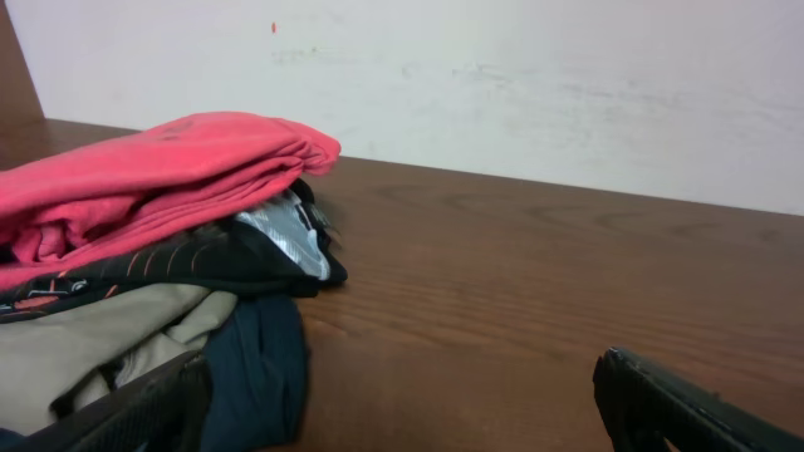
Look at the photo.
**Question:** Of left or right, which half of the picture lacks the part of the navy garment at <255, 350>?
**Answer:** right

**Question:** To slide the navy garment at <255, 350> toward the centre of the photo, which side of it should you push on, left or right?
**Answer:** left

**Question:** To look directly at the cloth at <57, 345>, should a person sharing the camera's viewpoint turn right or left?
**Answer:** left

